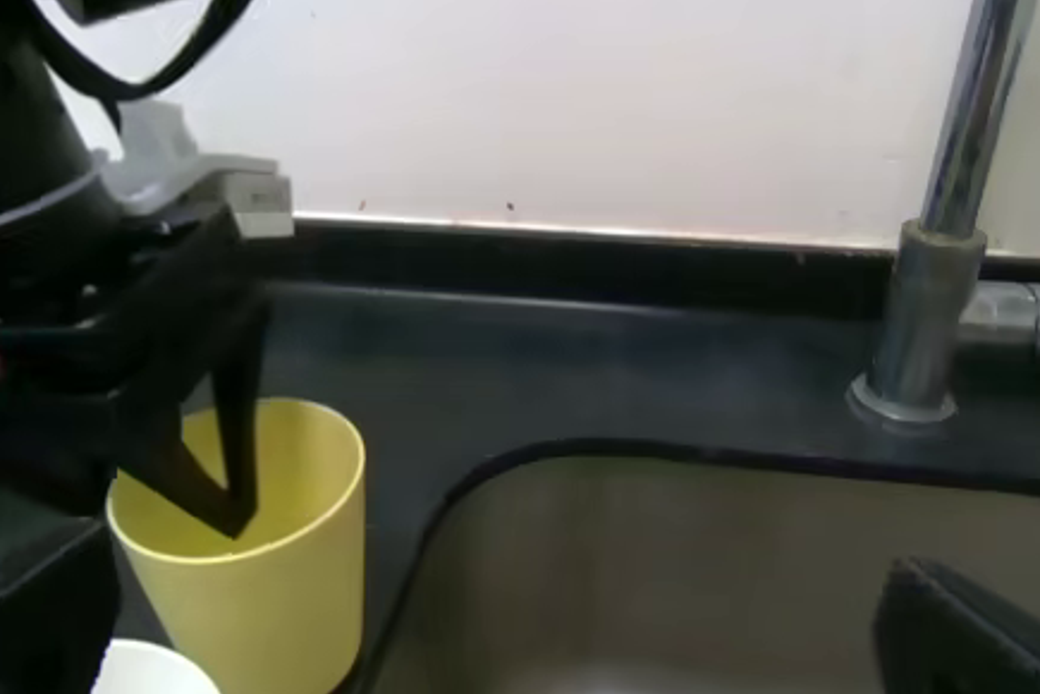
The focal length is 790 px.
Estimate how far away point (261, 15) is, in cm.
46.6
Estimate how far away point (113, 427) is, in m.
0.190
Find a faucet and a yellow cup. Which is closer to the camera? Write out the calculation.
Faucet: pixel (900, 391), depth ≈ 37.3 cm
Yellow cup: pixel (252, 594), depth ≈ 21.8 cm
Compare the depths: 21.8 < 37.3
Closer: yellow cup
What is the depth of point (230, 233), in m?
0.230
